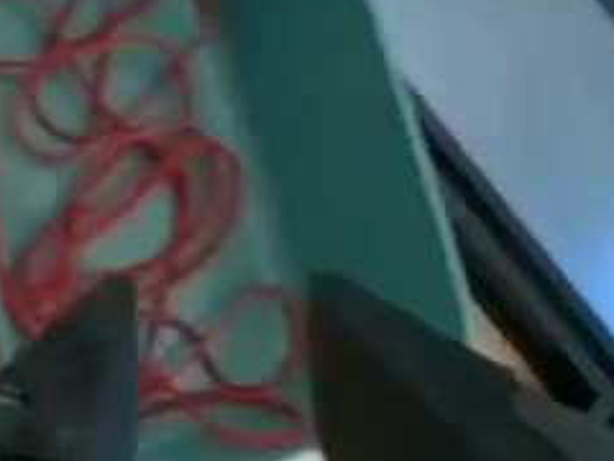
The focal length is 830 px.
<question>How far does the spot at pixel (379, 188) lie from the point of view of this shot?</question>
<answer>23.1 cm.</answer>
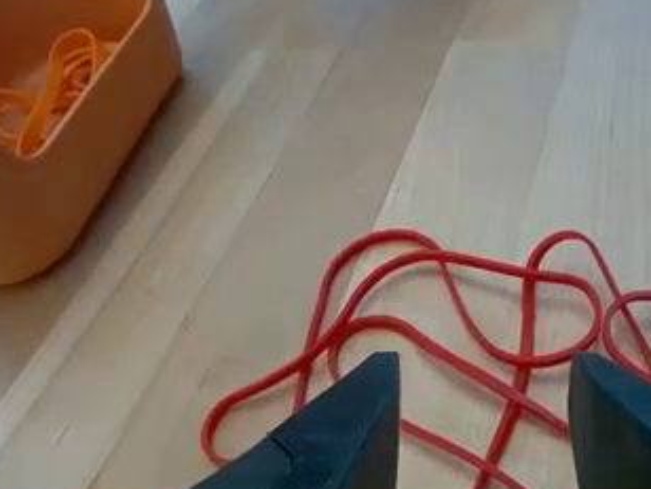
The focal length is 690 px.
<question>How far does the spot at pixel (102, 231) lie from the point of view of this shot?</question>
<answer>25.5 cm.</answer>
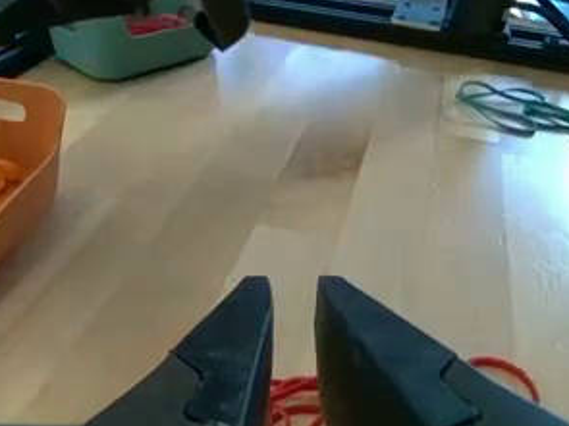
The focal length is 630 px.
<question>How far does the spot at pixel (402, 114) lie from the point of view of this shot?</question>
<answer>49.8 cm.</answer>
